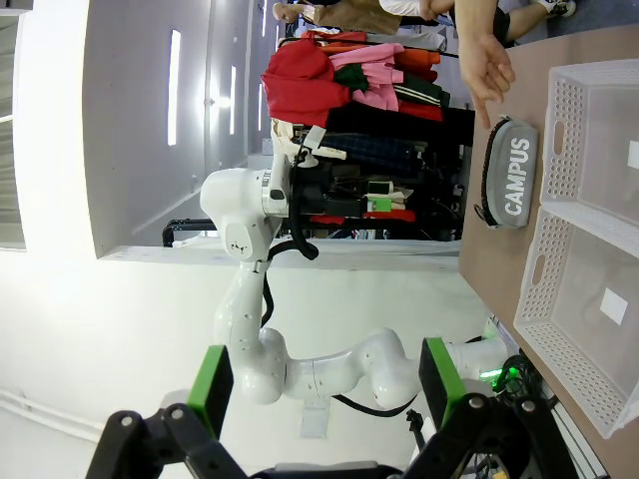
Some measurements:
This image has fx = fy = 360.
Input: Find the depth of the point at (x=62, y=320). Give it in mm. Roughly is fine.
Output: 2069
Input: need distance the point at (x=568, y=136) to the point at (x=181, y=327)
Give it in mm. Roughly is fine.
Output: 2108
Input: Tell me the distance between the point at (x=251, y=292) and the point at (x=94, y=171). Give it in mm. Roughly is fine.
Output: 1735
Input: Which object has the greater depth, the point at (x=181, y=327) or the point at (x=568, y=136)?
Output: point at (x=181, y=327)
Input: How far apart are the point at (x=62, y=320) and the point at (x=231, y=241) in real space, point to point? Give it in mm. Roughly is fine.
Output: 2251
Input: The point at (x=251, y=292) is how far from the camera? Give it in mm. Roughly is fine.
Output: 698
